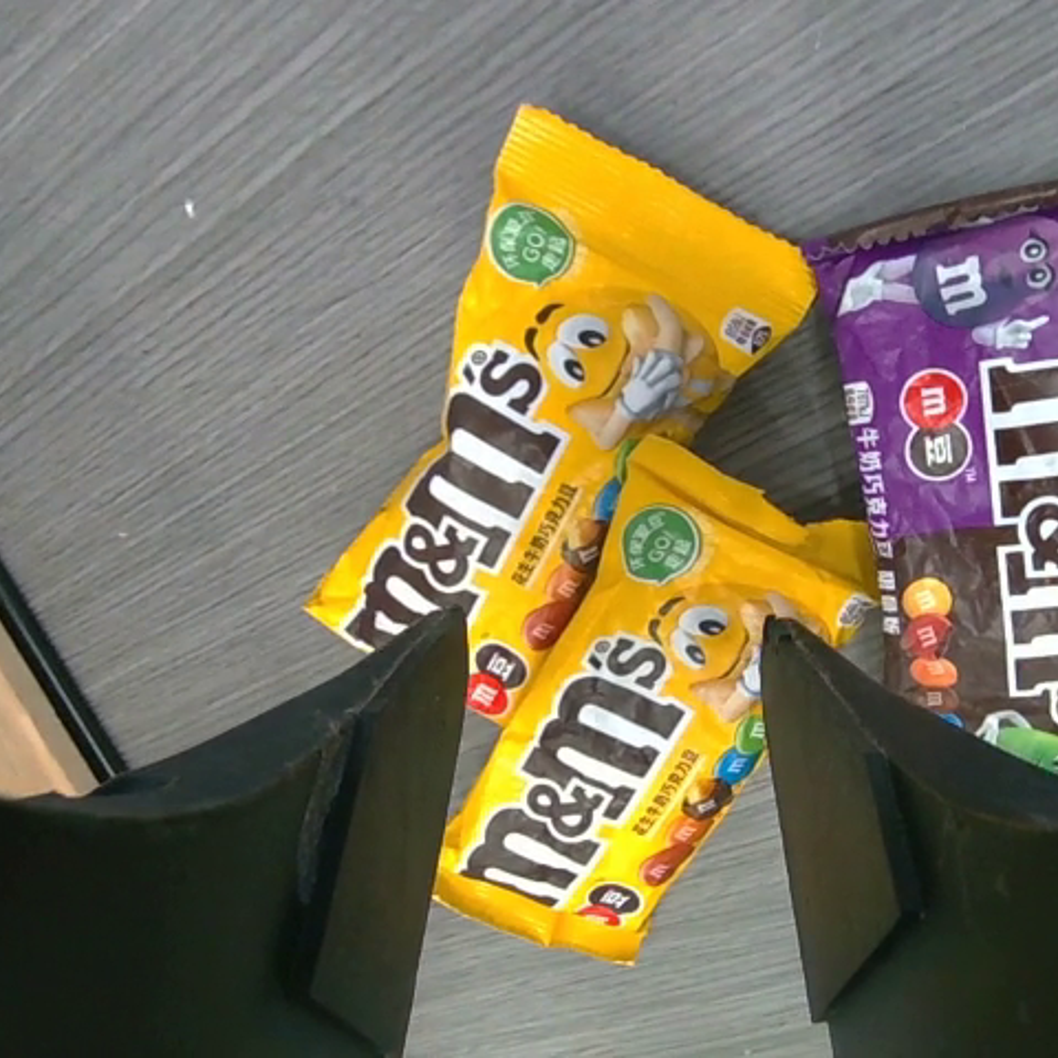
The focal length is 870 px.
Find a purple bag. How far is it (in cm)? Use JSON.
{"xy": [997, 318], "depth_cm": 14.9}
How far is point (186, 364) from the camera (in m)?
0.213
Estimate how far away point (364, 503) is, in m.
0.211
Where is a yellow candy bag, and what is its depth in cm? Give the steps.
Position in the image: (629, 748)
Opposite edges: (547, 661), (755, 763)
Apparent size = sqrt((755 - 547)^2 + (763 - 661)^2) = 232 px
Physical size ≈ 5.0 cm
Distance from the camera = focal length * physical size / apparent size = 870 * 5.0 / 232 = 18.8 cm
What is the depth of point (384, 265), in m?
0.192
